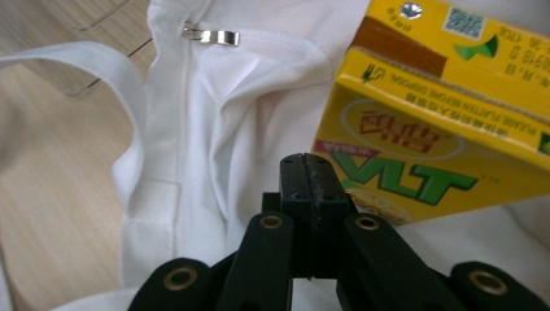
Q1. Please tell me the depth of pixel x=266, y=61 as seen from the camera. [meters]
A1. approx. 0.171 meters

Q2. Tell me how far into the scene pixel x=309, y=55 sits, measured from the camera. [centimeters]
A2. approx. 14.6 centimeters

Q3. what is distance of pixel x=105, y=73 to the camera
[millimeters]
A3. approx. 123 millimeters

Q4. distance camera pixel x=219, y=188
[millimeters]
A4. approx. 143 millimeters

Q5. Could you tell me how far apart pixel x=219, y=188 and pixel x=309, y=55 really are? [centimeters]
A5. approx. 8.3 centimeters

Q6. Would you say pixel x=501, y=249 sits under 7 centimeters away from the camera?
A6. nope

